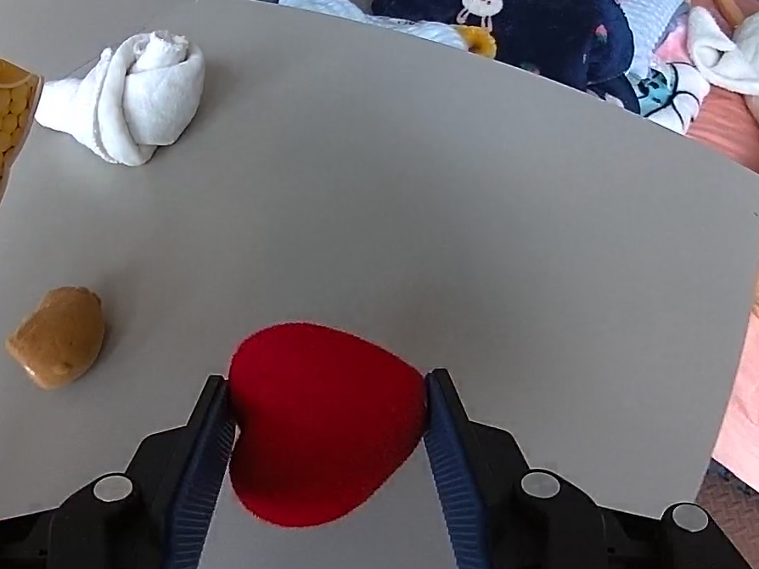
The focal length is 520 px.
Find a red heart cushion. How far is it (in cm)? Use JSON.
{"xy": [328, 413], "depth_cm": 10.3}
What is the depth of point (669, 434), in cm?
15.3
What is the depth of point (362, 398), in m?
0.104
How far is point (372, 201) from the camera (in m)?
0.242
